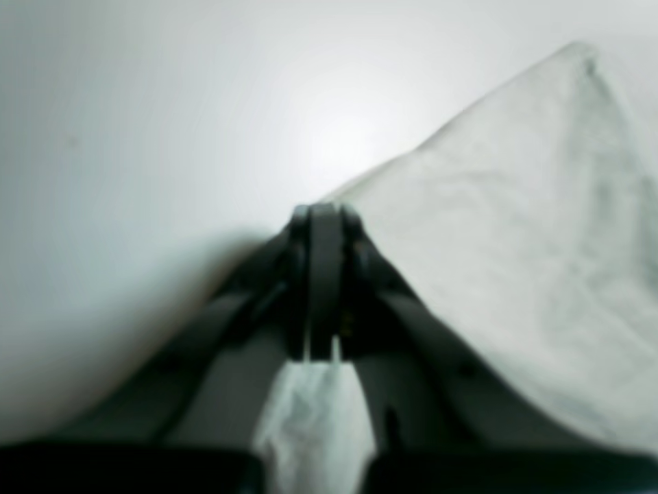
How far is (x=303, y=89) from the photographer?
0.454ft

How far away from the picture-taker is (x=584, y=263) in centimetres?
18.2

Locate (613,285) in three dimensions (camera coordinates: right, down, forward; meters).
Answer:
(0.141, 0.019, 0.188)

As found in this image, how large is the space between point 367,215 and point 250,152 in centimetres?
5.0

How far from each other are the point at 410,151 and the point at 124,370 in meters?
0.132

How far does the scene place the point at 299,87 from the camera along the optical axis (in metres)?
0.138

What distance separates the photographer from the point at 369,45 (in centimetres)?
14.6

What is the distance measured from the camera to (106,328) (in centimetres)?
11.8

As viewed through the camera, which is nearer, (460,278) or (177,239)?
(177,239)

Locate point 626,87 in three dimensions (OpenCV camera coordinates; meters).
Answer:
(0.148, -0.079, 0.188)

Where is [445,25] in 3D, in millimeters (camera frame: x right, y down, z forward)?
(48, -91, 155)

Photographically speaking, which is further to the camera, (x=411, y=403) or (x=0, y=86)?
(x=0, y=86)

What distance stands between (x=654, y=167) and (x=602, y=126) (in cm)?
3.5

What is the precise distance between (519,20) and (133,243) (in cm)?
18.4

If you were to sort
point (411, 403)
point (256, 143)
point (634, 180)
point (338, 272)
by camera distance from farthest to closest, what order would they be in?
point (634, 180) > point (256, 143) > point (338, 272) > point (411, 403)

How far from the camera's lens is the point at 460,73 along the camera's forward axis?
0.157m

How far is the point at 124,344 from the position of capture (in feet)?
0.393

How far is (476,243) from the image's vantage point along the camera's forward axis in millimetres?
165

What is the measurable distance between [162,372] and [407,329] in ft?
0.146

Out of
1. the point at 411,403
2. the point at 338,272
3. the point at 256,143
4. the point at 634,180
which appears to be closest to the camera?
the point at 411,403

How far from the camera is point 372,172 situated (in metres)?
0.147

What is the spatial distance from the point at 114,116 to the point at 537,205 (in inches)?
6.88

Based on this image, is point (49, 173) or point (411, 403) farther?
point (49, 173)
